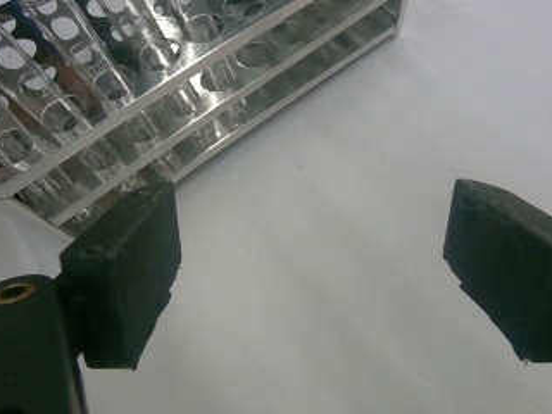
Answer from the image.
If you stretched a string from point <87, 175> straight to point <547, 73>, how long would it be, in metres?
0.274

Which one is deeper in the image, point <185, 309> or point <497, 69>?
point <497, 69>

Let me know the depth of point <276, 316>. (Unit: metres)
0.181

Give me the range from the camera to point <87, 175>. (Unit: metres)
0.175

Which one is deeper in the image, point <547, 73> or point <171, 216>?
point <547, 73>

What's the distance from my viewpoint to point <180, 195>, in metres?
0.216

